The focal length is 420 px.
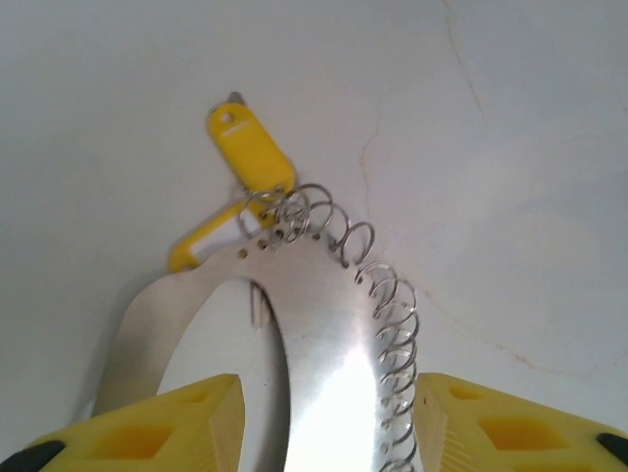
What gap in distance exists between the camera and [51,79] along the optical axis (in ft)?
0.525

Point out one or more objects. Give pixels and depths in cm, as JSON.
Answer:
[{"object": "yellow tag", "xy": [248, 148], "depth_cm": 18.5}]

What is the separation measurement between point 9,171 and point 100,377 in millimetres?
79

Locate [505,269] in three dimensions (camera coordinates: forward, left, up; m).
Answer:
(0.245, -0.113, -0.020)

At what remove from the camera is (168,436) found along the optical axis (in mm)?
71

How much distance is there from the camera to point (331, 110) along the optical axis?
213mm

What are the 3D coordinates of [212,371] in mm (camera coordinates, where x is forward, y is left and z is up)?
(164, 40, -53)

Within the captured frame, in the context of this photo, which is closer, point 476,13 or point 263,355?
point 263,355

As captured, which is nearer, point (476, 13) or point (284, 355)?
point (284, 355)

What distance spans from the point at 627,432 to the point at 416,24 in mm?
292

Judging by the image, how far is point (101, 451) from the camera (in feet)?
0.216

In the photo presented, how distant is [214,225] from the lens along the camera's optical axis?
17.5cm

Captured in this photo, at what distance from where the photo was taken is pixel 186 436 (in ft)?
0.222

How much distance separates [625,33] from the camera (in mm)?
371

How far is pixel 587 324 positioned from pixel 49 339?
297 millimetres

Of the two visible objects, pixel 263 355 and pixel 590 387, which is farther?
pixel 590 387

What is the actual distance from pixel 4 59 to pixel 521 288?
0.891 ft

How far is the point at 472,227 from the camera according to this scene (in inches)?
9.43
